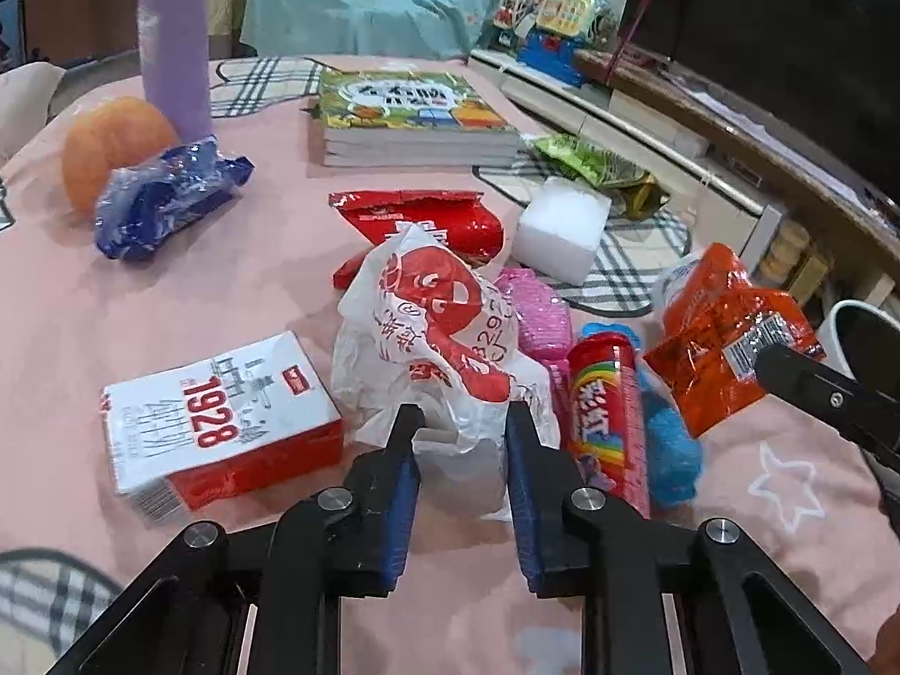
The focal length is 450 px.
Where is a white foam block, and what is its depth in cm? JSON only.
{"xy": [561, 232], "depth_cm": 24.8}
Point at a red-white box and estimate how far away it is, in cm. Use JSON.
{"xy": [219, 421], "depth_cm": 13.3}
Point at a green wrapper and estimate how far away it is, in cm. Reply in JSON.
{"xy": [590, 166], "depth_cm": 34.3}
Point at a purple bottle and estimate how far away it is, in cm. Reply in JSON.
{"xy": [175, 36], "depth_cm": 25.6}
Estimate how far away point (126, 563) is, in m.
0.108
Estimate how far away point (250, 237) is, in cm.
24.5
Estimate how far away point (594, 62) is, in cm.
113.1
